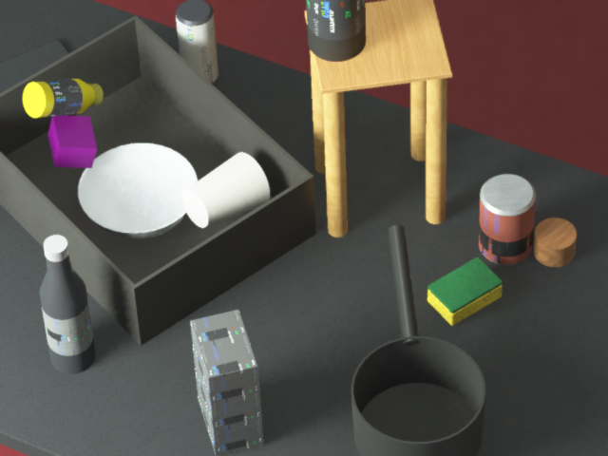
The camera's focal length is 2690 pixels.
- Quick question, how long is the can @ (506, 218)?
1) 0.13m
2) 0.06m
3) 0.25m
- 1) 0.13m
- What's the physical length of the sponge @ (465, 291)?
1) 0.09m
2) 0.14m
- 1) 0.09m
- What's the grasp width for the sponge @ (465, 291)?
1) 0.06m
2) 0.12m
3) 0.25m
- 1) 0.06m
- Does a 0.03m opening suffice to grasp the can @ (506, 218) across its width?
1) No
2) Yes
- 1) No
